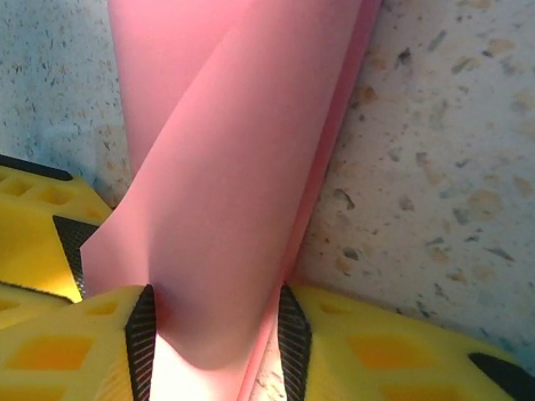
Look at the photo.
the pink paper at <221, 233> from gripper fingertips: 17 mm
